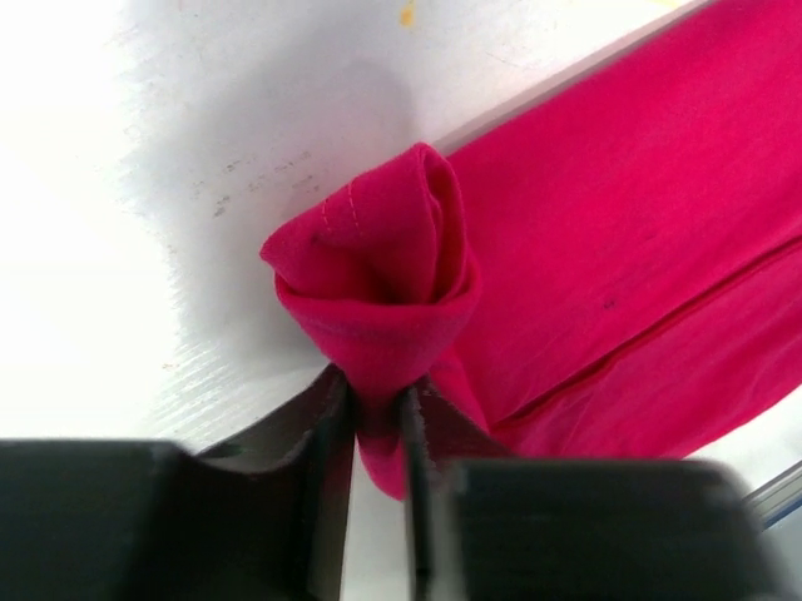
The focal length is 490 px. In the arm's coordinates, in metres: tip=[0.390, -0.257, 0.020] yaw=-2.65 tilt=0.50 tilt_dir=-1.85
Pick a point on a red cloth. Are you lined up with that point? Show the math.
Red cloth: at (589, 274)
Spot straight below the gripper: (373, 350)
Error right in the picture ≈ 0.078 m
Error up in the picture ≈ 0.014 m
Picture right, in the arm's axes = (cos(yaw), sin(yaw)) = (cos(-2.65), sin(-2.65)) = (-0.882, -0.472)
Picture up, in the arm's axes = (-sin(yaw), cos(yaw)) = (0.472, -0.882)
Move = error right × picture right + error up × picture up = 0.078 × (-0.882, -0.472) + 0.014 × (0.472, -0.882) = (-0.062, -0.049) m
Target = tip + move = (0.390, -0.257) + (-0.062, -0.049) = (0.328, -0.306) m
Length of the move = √((-0.062)² + (-0.049)²) = 0.079 m
Lined up (within 0.02 m)? 0.079 ≥ 0.02, so no
